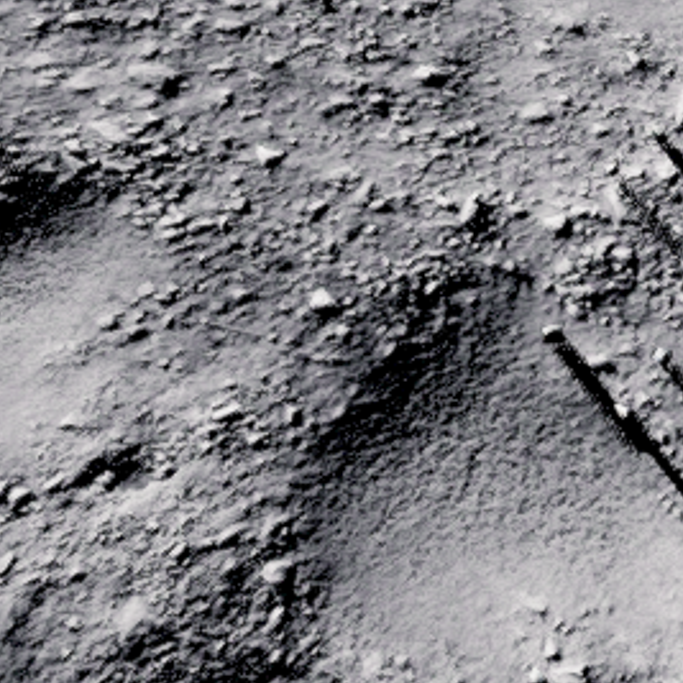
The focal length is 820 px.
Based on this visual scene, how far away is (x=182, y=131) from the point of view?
243cm

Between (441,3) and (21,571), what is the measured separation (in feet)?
7.16

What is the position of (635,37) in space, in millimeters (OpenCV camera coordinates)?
(1063, -1082, 2864)

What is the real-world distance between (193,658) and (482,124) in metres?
1.74

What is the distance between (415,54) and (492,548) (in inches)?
65.7

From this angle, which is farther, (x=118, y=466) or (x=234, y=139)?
(x=234, y=139)

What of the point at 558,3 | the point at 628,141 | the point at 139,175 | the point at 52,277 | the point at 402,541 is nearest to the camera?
the point at 402,541

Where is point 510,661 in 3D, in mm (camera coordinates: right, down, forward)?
(350, 659, 1599)

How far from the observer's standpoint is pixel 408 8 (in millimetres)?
2830

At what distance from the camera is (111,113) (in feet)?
8.05

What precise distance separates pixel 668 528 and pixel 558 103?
1.48 meters

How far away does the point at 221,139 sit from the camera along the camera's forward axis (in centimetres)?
243

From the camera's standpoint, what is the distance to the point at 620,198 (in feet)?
7.85

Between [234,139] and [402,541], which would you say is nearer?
[402,541]

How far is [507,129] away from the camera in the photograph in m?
2.54

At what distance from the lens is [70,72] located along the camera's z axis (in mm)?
2529

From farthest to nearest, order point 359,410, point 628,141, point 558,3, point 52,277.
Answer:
point 558,3 → point 628,141 → point 52,277 → point 359,410

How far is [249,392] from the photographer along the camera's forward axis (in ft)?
6.47

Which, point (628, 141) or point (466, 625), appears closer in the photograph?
point (466, 625)

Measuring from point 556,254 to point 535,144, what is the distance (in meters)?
0.44

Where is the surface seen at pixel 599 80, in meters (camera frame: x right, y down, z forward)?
(0.88, -0.87, 2.71)

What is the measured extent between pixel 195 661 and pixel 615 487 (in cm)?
98

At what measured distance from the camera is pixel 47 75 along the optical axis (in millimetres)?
2517
